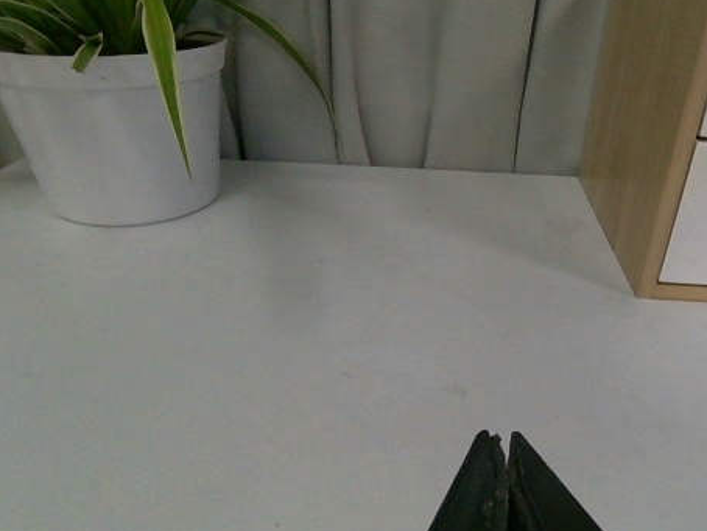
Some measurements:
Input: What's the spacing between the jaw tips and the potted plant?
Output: 43.4 cm
